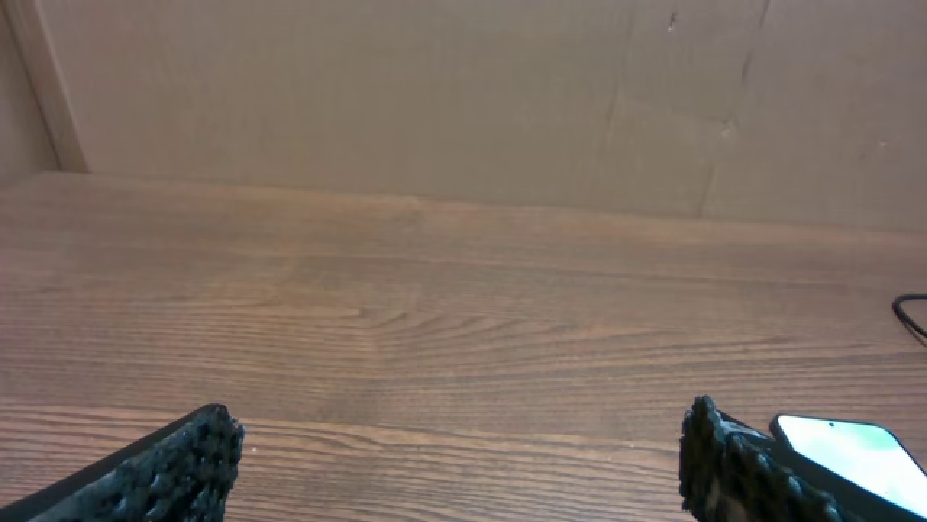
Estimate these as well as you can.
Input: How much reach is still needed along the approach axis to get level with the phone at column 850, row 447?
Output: 14.5 cm.
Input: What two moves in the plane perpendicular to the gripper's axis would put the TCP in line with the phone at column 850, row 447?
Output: Right: 24.7 cm; down: 16.4 cm.
